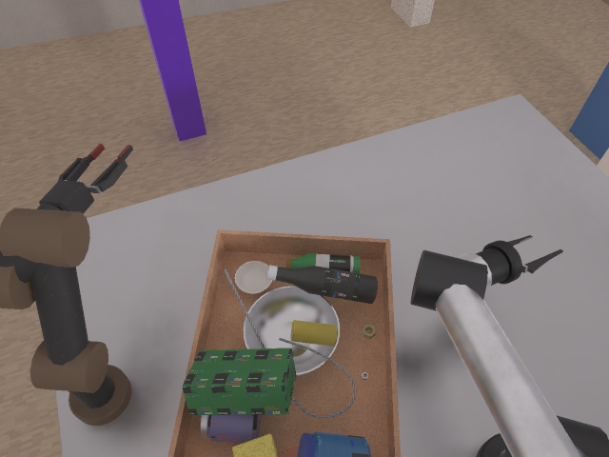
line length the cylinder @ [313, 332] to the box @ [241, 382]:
19.2 cm
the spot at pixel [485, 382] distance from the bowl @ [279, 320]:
47.0 cm
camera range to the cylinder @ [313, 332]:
96.4 cm
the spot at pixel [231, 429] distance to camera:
86.5 cm
